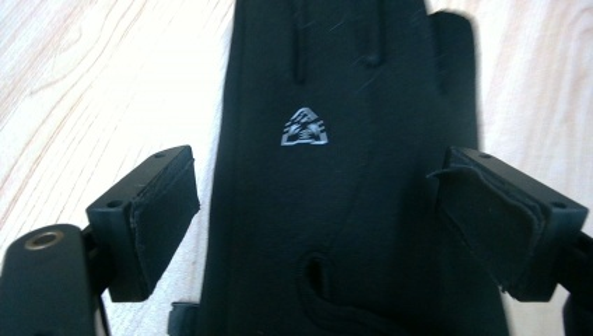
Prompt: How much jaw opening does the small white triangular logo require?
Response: 1.4 cm

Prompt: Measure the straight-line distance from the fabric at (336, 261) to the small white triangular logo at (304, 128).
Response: 4.9 cm

